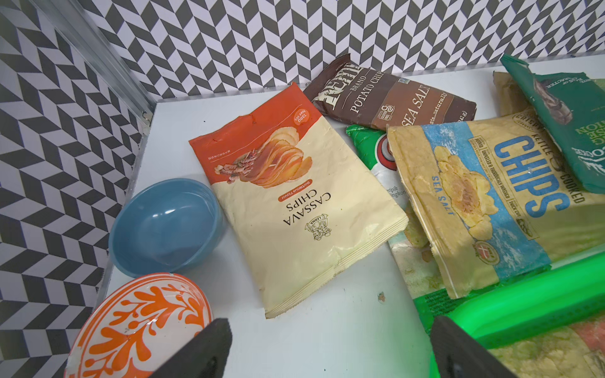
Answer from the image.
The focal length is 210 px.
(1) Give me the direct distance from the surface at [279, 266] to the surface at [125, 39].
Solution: 41.8 cm
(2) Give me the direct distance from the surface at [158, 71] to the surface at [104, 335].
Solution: 39.0 cm
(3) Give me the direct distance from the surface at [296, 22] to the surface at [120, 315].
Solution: 42.7 cm
